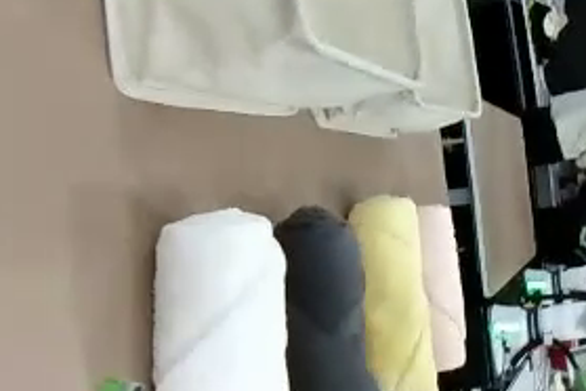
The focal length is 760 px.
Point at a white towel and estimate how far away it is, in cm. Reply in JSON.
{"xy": [219, 318], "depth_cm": 44.1}
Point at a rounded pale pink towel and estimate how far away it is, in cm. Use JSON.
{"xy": [444, 228], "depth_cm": 96.1}
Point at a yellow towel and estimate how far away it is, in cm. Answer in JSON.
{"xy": [383, 221], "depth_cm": 78.9}
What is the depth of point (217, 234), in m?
0.453
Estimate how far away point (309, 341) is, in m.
0.594
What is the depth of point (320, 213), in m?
0.619
